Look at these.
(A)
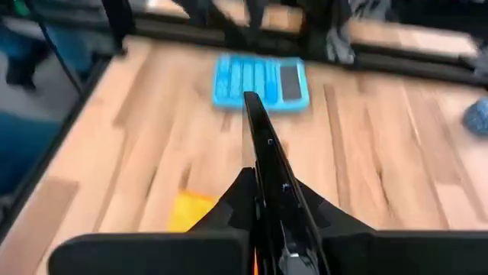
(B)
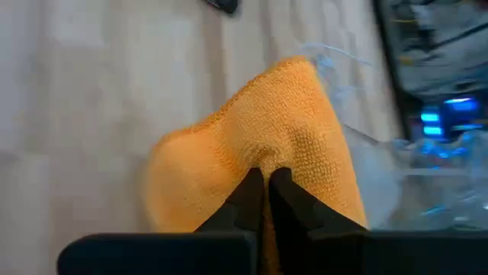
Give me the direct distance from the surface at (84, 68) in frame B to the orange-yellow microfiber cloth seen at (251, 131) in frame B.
The surface at (84, 68) in frame B and the orange-yellow microfiber cloth seen at (251, 131) in frame B sit about 0.204 m from each other.

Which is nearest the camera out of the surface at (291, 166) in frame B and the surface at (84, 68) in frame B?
Of the surface at (291, 166) in frame B and the surface at (84, 68) in frame B, nearest the camera position is the surface at (291, 166) in frame B.

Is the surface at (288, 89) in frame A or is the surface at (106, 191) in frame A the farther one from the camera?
Of the surface at (288, 89) in frame A and the surface at (106, 191) in frame A, the more remote from the camera is the surface at (288, 89) in frame A.

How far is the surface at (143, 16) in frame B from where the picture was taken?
Relative to the camera, the surface at (143, 16) in frame B sits at a depth of 0.271 m.

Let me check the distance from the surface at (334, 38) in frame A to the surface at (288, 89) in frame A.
The segment joining the surface at (334, 38) in frame A and the surface at (288, 89) in frame A has a length of 0.144 m.

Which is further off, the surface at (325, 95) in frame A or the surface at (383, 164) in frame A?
Of the surface at (325, 95) in frame A and the surface at (383, 164) in frame A, the more remote from the camera is the surface at (325, 95) in frame A.

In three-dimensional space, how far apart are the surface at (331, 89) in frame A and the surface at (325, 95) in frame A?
The straight-line distance between the surface at (331, 89) in frame A and the surface at (325, 95) in frame A is 0.021 m.

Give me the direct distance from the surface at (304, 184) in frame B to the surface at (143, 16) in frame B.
The estimated distance from the surface at (143, 16) in frame B to the surface at (304, 184) in frame B is 0.266 m.

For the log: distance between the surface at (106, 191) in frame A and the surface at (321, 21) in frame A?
The vector from the surface at (106, 191) in frame A to the surface at (321, 21) in frame A has a length of 0.422 m.

